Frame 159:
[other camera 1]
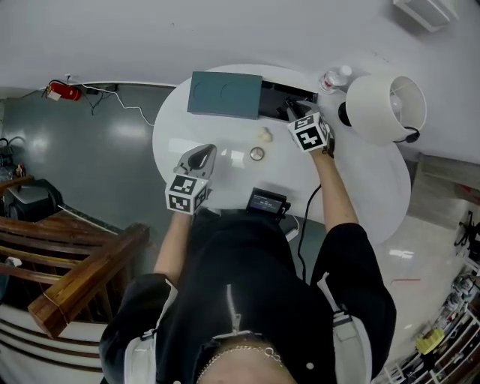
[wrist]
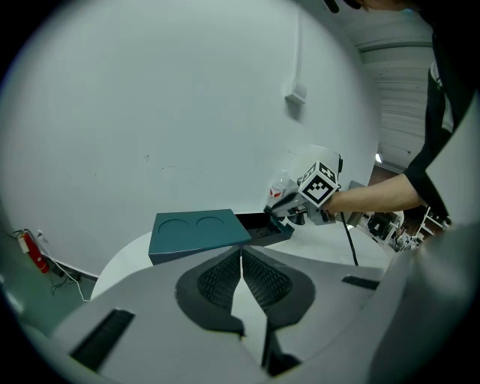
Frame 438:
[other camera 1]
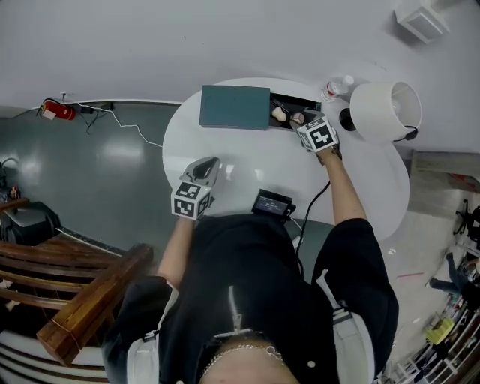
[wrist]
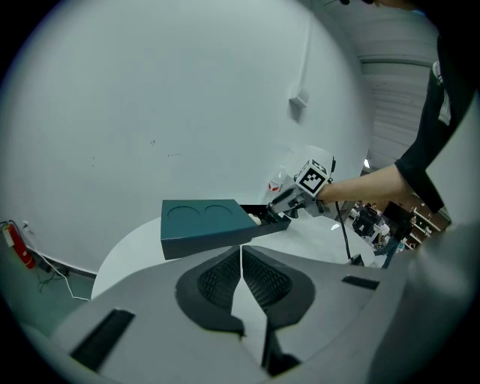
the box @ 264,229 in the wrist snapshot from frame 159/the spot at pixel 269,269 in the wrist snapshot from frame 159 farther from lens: the box @ 264,229 in the wrist snapshot from frame 159
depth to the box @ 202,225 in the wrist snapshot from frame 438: 0.252 m
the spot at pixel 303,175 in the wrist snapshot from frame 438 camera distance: 0.268 m
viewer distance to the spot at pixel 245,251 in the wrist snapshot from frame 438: 0.098 m
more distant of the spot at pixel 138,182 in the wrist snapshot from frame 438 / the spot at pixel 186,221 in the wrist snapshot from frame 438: the spot at pixel 138,182 in the wrist snapshot from frame 438
